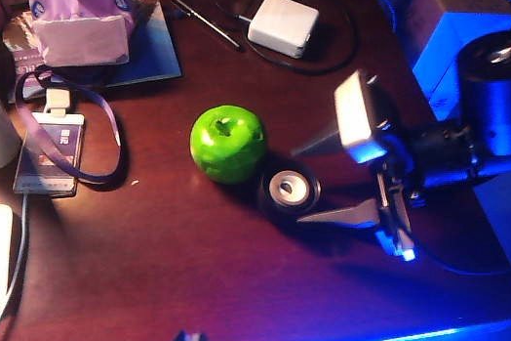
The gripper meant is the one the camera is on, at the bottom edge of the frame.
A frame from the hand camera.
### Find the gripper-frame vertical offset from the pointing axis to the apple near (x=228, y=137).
down 4.4 inches

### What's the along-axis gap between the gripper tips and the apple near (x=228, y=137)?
approx. 13.1 inches

